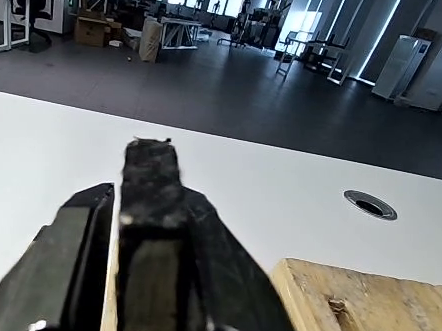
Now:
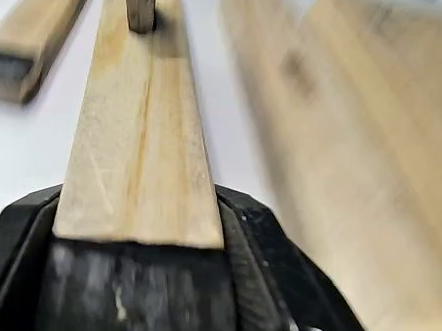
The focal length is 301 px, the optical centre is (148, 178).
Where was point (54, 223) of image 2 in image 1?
moved
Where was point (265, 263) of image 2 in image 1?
on the gripper
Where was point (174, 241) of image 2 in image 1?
moved
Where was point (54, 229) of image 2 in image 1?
moved
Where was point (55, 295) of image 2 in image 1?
moved
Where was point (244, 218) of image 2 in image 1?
on the gripper
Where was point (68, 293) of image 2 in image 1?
moved
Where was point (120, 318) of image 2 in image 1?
moved
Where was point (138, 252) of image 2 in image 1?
moved
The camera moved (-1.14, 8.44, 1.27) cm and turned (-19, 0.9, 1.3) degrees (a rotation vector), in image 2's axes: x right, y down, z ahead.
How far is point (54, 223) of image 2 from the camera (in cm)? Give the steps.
In image 1: it moved, so can't triangulate
Depth: about 7.3 cm
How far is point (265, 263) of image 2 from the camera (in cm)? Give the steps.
In image 1: it moves with the camera, so can't triangulate
Depth: about 5.9 cm
